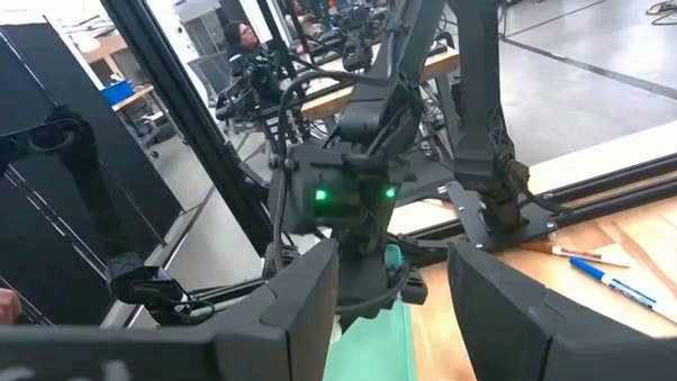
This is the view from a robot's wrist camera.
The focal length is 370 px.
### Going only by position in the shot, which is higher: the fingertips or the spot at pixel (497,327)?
In the shot, the fingertips appear higher than the spot at pixel (497,327).

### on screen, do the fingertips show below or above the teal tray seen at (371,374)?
The fingertips appear above the teal tray seen at (371,374) in the photo.

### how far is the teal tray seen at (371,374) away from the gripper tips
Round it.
Something like 41 centimeters.

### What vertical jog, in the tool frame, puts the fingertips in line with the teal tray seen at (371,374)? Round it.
You'd move 31 centimeters down.

